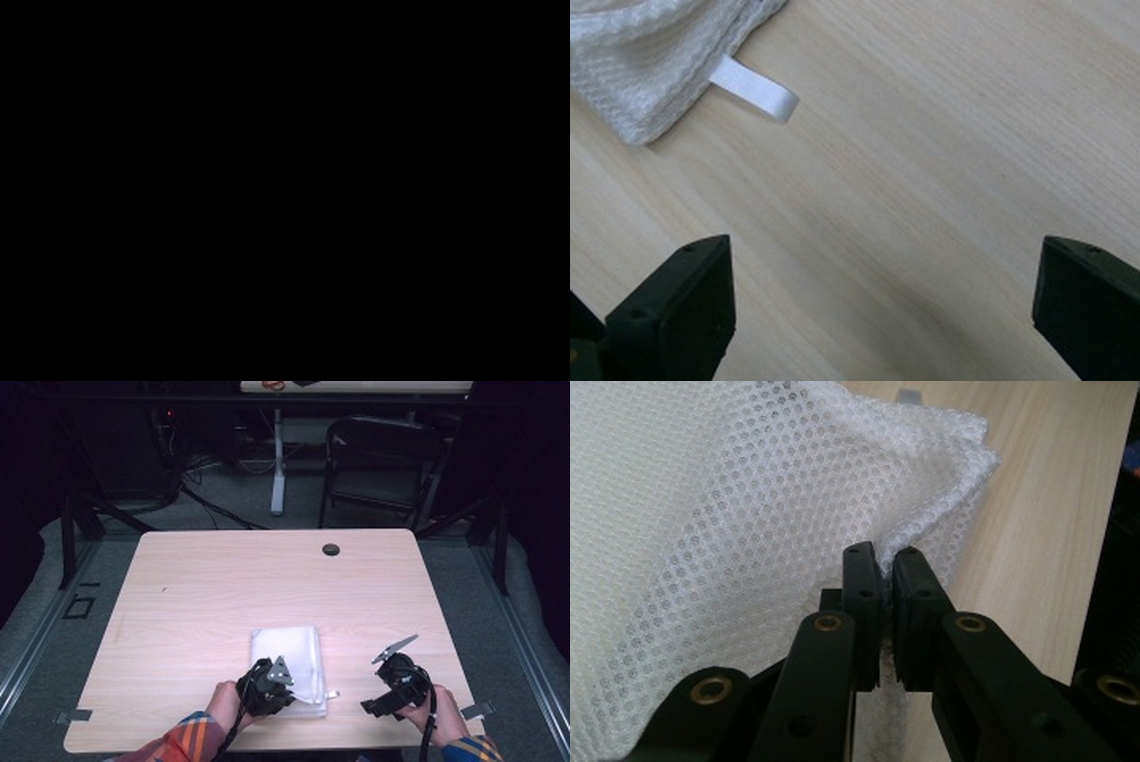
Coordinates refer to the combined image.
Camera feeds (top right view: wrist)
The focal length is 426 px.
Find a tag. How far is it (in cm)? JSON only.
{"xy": [756, 90], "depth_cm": 15.1}
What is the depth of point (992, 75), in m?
0.142
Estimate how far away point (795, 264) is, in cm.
14.6
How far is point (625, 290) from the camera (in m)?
0.155
